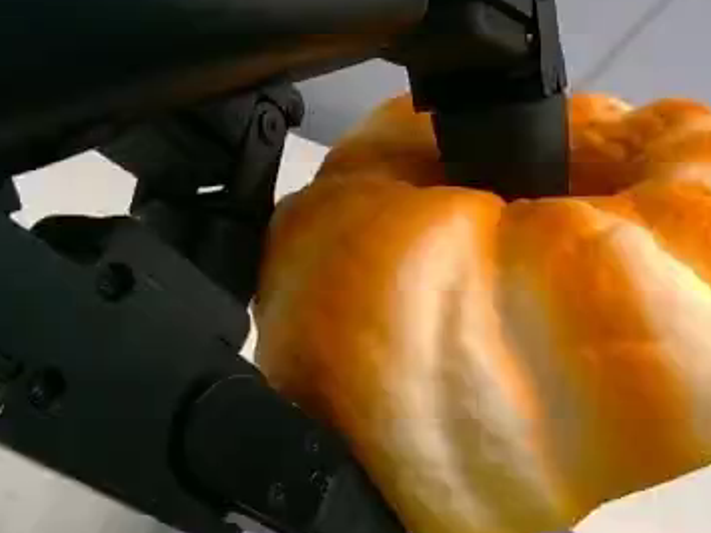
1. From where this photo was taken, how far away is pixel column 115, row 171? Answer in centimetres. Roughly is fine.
About 39 cm from the camera.
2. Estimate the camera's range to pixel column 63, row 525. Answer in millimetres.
It's about 271 mm away.
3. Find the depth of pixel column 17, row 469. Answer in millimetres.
About 275 mm from the camera.
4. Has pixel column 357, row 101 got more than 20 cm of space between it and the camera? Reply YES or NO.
YES.
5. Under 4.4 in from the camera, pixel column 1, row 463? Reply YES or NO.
NO.
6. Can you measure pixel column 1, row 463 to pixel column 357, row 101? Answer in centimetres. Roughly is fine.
approx 32 cm
